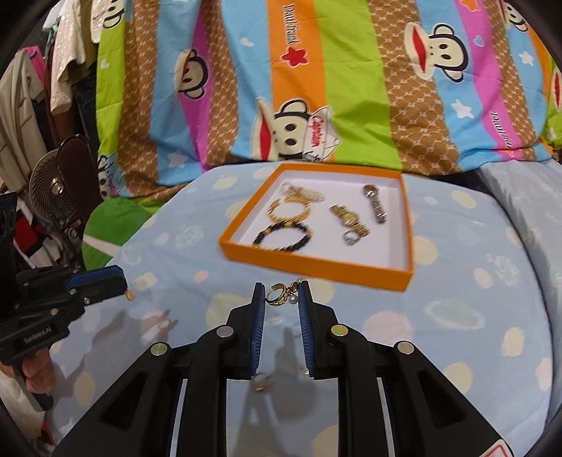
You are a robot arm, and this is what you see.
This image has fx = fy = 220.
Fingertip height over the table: 2.8 in.
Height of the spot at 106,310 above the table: 0.0 in.
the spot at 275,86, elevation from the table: 6.3 in.
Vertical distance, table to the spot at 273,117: 3.4 in.
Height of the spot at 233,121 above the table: 3.2 in.
